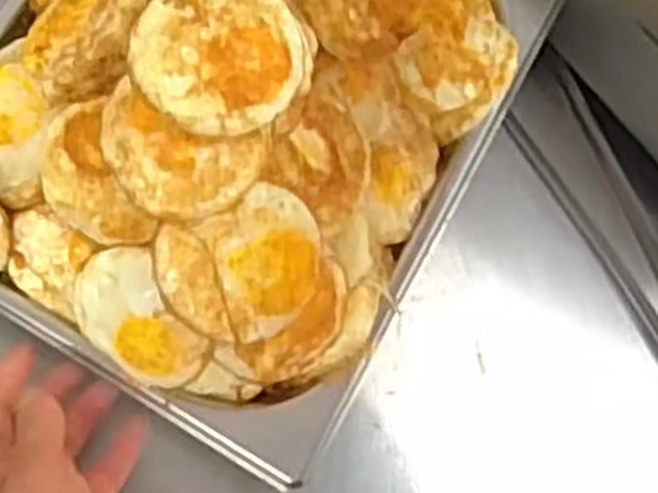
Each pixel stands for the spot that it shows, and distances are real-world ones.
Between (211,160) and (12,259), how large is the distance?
121 mm

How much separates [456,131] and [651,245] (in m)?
0.148

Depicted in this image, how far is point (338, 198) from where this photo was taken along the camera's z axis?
1.491 ft

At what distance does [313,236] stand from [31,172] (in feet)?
0.457

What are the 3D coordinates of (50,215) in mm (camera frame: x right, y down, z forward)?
(-131, -14, 441)

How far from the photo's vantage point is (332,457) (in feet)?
1.746

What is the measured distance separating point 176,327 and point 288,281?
0.054 m

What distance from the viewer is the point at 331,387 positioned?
1.573 ft

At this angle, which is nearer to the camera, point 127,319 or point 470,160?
point 127,319

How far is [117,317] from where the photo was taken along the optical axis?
0.441 metres

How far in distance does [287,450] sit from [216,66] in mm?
191

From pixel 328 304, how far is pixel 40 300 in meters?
0.139

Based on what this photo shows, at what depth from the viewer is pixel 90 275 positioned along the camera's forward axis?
1.440 feet

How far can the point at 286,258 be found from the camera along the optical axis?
423 mm

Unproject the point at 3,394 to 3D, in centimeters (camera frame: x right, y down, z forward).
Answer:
(-14.9, 6.8, 43.1)

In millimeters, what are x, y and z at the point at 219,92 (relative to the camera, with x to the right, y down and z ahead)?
(-45, -62, 387)

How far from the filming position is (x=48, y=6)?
1.507 ft

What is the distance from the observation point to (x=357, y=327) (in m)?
0.474

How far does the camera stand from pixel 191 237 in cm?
41.5
